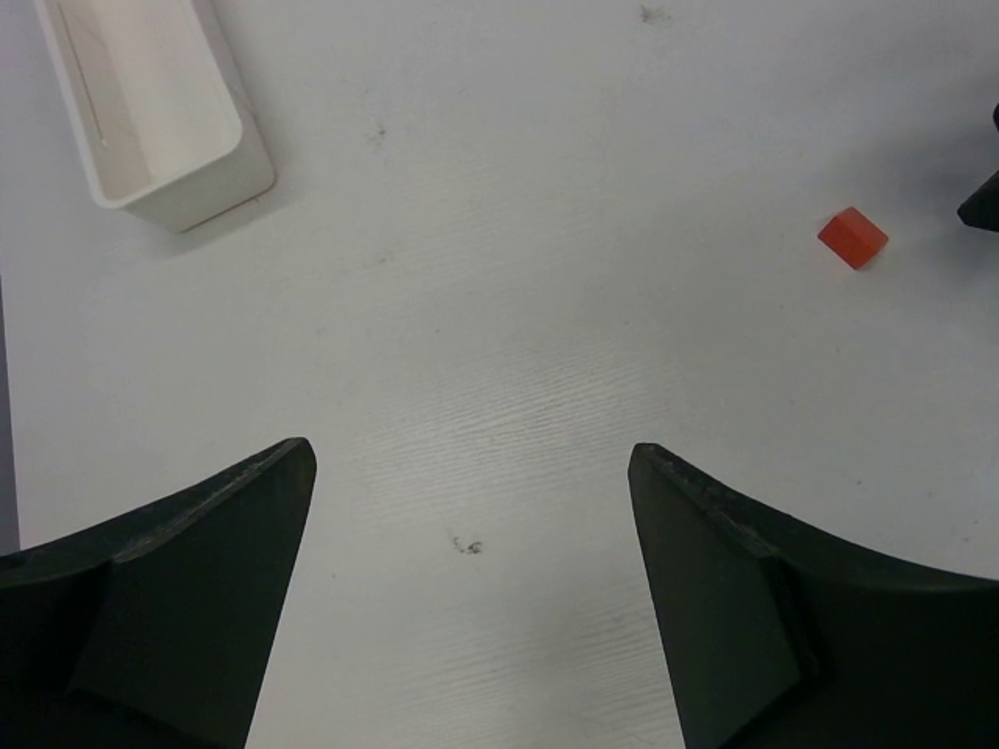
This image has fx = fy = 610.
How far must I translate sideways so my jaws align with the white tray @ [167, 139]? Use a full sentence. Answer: The left-right offset of the white tray @ [167, 139] with respect to the end effector is 224 millimetres left.
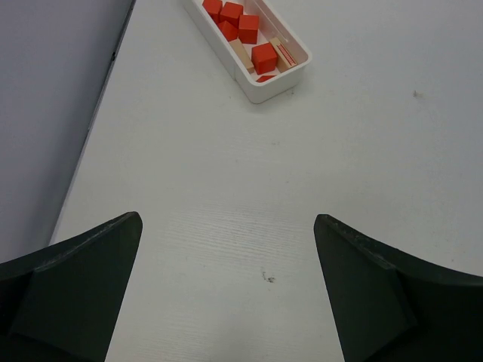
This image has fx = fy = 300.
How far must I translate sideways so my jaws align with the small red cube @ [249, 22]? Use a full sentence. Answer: The left-right offset of the small red cube @ [249, 22] with respect to the end effector is 20 millimetres right.
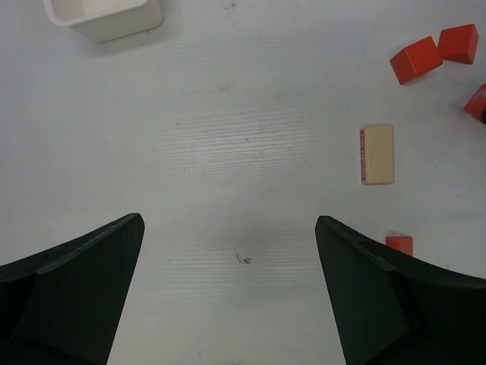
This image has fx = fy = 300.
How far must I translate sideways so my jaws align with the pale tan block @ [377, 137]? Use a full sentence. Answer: The left-right offset of the pale tan block @ [377, 137] with respect to the end effector is 142 millimetres right.
